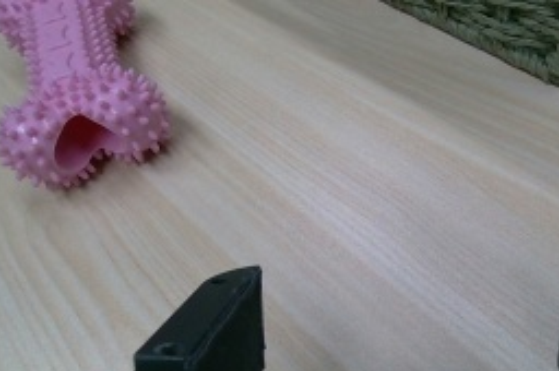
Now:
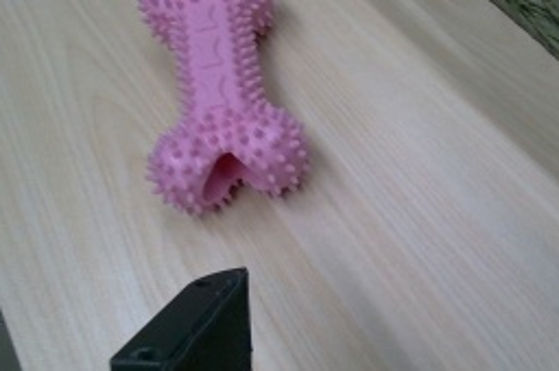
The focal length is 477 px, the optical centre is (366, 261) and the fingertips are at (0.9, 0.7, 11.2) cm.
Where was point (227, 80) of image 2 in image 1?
[74, 55]
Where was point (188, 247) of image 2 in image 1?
[53, 224]
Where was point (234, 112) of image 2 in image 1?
[81, 78]
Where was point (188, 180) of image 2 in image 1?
[35, 142]
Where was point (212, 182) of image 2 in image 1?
[67, 148]
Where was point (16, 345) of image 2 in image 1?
out of view
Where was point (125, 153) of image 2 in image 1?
out of view
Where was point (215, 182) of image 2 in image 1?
[71, 150]
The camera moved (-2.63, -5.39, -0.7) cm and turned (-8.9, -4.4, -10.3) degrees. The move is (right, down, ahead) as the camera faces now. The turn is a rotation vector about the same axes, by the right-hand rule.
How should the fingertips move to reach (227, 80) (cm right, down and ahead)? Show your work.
Same point in image 1: (74, 55)
Lens distortion: small
Without the rotation = (74, 55) rotated by (8.9, 4.4, 10.3) degrees = (148, -79)
Disparity in y = -79 − 80 = -159 px
Pixels from centre = -79 − 261 = -340 px
Depth = (focal length × move down − pixels from centre × move ahead) / disparity = (477 × (-5.39) − (-340) × (-0.7)) / (-159) = (-2571.03 − 238) / (-159) = -2809.03 / (-159) = 17.7 cm
Right of the camera = (x − centre x) × depth / focal length = (227 − 366) × 17.7 / 477 = -5.2 cm
Down from the camera = (y − centre y) × depth / focal length = (80 − 261) × 17.7 / 477 = -6.7 cm
From the fingertips = (right, down, depth) − fingertips = (-5.2, -6.7, 17.7) − (0.9, 0.7, 11.2) = (-6.1, -7.4, 6.5) cm
Between the fingers? no
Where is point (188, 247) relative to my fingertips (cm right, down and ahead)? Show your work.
Same point in image 1: (53, 224)
Lens distortion: small
Without the rotation = (53, 224) rotated by (8.9, 4.4, 10.3) degrees = (112, 100)
Disparity in y = 100 − 247 = -147 px
Pixels from centre = 100 − 261 = -161 px
Depth = (focal length × move down − pixels from centre × move ahead) / disparity = (477 × (-5.39) − (-161) × (-0.7)) / (-147) = (-2571.03 − 112.7) / (-147) = -2683.73 / (-147) = 18.3 cm
Right of the camera = (x − centre x) × depth / focal length = (188 − 366) × 18.3 / 477 = -6.8 cm
Down from the camera = (y − centre y) × depth / focal length = (247 − 261) × 18.3 / 477 = -0.5 cm
From the fingertips = (right, down, depth) − fingertips = (-6.8, -0.5, 18.3) − (0.9, 0.7, 11.2) = (-7.7, -1.2, 7.1) cm
Between the fingers? no
